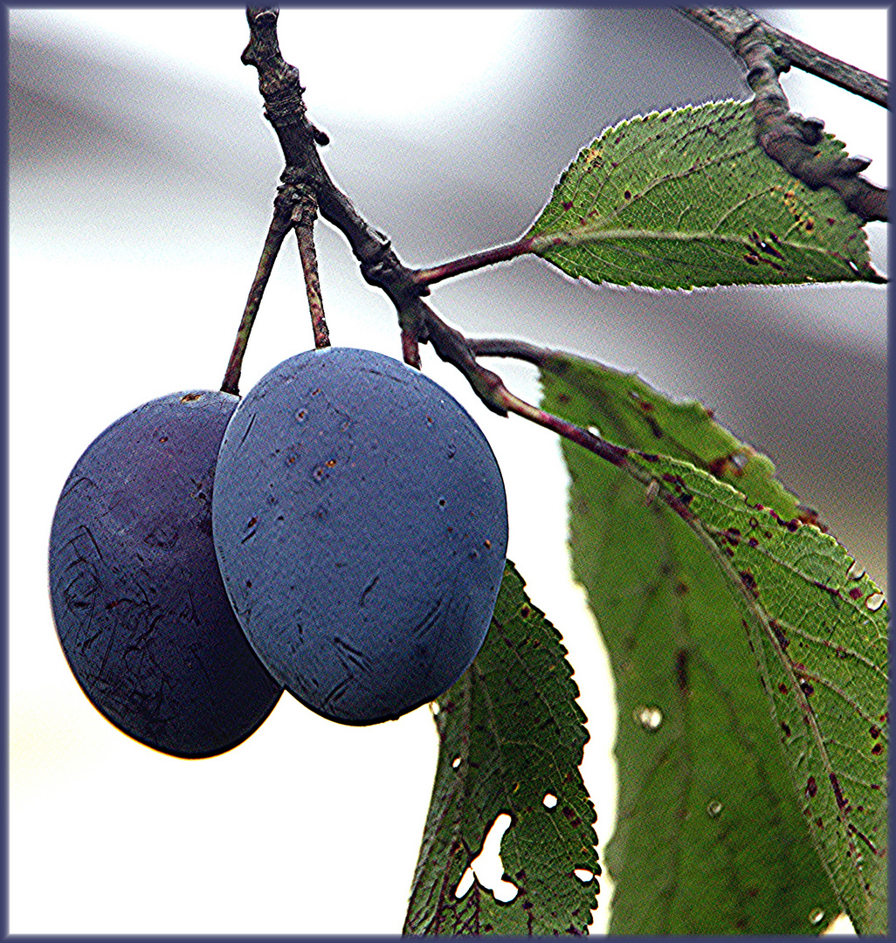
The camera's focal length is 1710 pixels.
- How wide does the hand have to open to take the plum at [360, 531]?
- 3.1 centimetres
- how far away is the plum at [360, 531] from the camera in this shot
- 17.7 centimetres
